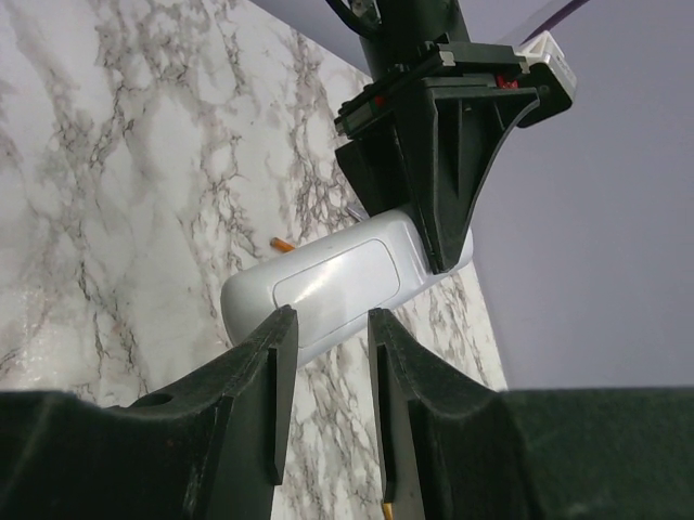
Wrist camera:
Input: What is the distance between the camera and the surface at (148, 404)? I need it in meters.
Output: ~0.069 m
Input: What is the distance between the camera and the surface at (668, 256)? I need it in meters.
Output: ~0.593 m
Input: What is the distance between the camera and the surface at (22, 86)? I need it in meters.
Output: ~0.329 m
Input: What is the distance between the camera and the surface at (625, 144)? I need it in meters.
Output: ~0.644 m
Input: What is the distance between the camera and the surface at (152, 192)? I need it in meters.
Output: ~0.376 m
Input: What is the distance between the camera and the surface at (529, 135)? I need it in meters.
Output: ~0.752 m
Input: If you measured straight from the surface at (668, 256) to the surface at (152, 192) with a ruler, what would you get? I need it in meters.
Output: ~0.663 m
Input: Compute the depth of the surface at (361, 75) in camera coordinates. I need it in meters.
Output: ~0.749 m
